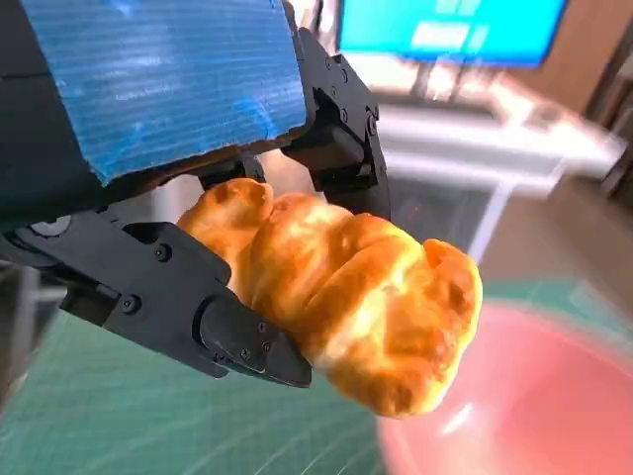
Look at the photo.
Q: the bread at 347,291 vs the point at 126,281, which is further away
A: bread at 347,291
